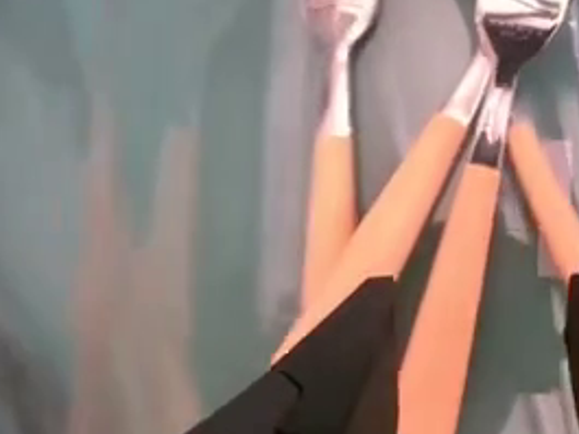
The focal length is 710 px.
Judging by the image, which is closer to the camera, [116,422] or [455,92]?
[455,92]

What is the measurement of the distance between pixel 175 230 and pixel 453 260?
0.084 m

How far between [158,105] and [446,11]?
92 mm

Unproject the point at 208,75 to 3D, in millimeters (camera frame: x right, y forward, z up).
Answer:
(-24, 223, 43)

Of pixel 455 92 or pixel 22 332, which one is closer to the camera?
pixel 455 92

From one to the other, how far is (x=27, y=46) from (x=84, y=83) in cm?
2.2

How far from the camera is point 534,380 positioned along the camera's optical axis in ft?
0.638

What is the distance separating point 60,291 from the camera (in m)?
0.227

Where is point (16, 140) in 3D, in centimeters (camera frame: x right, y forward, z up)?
(-8.2, 23.4, 2.4)

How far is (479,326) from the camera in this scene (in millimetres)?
197

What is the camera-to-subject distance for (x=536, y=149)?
18.9 cm

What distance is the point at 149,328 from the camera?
220mm

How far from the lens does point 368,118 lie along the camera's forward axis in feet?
0.685

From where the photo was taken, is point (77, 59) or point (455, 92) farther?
point (77, 59)

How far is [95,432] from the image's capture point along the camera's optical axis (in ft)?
0.724

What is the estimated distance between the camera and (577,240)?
18.3cm
